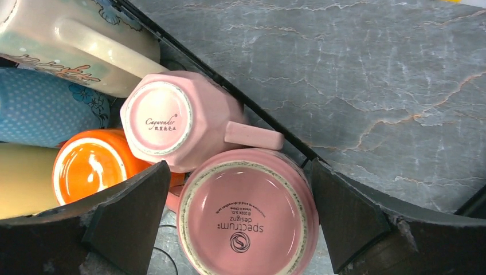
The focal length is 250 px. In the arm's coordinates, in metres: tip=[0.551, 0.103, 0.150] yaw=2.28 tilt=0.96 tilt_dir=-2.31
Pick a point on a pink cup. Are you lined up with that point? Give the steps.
Pink cup: at (249, 219)
Spot straight below the gripper: (239, 166)
Gap right in the picture ≈ 0.008 m
Gap up in the picture ≈ -0.028 m
Picture right, in the arm's axes = (cos(yaw), sin(yaw)) = (cos(2.28), sin(2.28)) = (-0.651, 0.759)
Picture up, in the arm's axes = (-sin(yaw), cos(yaw)) = (-0.759, -0.651)
Move = gap right · picture right + gap up · picture up = 0.008 · (-0.651, 0.759) + (-0.028) · (-0.759, -0.651) = (0.016, 0.024) m
New position = tip + move = (0.551, 0.103) + (0.016, 0.024) = (0.567, 0.127) m
Length of the move = √(0.016² + 0.024²) = 0.029 m
Lined up (within 0.02 m)? 0.029 ≥ 0.02, so no
